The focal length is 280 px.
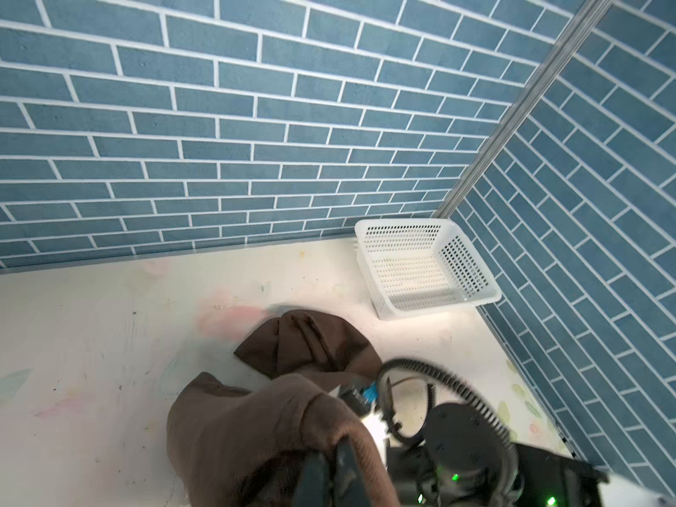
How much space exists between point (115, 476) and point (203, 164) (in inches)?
19.53

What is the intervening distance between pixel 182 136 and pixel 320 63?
261 millimetres

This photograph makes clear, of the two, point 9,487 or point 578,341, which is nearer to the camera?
point 9,487

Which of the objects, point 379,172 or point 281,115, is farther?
point 379,172

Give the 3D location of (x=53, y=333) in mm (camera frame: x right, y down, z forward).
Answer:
(-501, 130, 473)

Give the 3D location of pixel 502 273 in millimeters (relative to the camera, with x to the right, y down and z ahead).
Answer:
(455, 56, 799)

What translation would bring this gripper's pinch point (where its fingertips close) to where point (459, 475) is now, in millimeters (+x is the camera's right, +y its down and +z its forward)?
(101, 108, 128)

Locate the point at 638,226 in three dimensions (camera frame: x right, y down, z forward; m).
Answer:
(0.574, -0.046, 0.569)

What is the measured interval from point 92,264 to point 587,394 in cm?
112.6

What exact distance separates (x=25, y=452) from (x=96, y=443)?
86mm

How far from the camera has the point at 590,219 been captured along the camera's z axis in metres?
0.626

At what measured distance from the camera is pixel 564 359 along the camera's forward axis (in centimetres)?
69.2

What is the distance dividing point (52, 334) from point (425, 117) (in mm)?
842

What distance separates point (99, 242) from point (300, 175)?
0.434 m

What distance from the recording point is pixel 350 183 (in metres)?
0.747

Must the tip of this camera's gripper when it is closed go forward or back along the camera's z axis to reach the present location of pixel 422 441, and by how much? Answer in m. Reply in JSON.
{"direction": "forward", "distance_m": 0.168}

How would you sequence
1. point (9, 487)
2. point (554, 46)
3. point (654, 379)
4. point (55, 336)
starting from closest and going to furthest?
point (9, 487)
point (55, 336)
point (654, 379)
point (554, 46)

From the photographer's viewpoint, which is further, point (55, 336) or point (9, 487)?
point (55, 336)

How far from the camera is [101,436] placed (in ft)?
1.353

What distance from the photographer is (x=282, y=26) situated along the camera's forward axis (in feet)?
1.426

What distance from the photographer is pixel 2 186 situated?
0.429 meters

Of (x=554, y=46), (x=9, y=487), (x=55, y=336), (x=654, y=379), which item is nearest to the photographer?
(x=9, y=487)

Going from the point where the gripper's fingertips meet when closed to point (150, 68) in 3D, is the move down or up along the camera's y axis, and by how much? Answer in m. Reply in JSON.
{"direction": "up", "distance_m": 0.296}

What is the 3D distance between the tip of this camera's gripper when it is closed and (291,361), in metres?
0.491

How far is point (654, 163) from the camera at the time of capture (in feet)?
1.798

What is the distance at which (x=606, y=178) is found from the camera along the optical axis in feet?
1.977

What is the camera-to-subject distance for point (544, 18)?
0.611 meters
